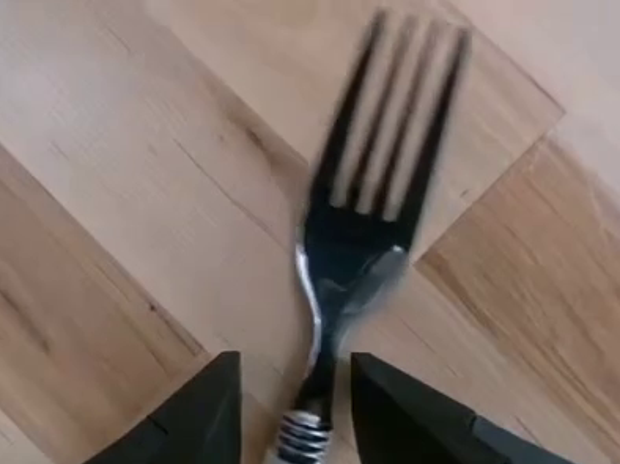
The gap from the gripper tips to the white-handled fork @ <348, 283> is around 0.8 in.
